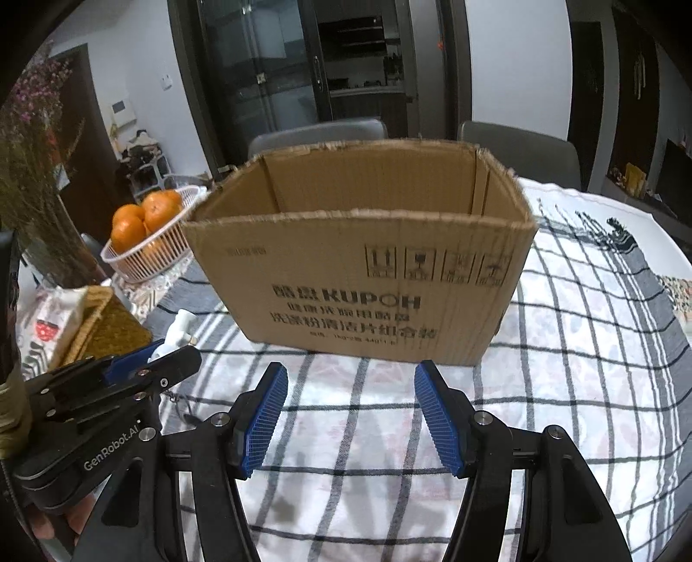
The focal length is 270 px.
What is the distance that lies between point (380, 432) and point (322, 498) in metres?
0.072

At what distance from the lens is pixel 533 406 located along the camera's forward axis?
178 millimetres

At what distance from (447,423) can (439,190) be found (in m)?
0.229

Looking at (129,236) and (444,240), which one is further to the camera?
(129,236)

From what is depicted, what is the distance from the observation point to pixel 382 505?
0.150m

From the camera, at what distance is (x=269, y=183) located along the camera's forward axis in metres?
0.270

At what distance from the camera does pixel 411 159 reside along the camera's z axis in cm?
22.5

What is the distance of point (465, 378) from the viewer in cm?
21.1

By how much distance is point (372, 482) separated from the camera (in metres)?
0.164

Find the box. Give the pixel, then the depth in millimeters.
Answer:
(360, 288), 165 millimeters

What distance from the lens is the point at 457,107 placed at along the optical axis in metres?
0.977

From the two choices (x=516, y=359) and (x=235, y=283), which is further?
(x=516, y=359)

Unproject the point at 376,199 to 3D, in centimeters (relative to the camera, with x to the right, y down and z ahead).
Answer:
(2.7, -10.3, 26.5)

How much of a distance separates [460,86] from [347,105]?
2.185 m

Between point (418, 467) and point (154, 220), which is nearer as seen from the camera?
point (418, 467)

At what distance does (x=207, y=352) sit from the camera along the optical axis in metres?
0.264

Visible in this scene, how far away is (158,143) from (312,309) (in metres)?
1.953

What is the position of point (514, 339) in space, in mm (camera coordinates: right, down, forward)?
(163, 41, 227)
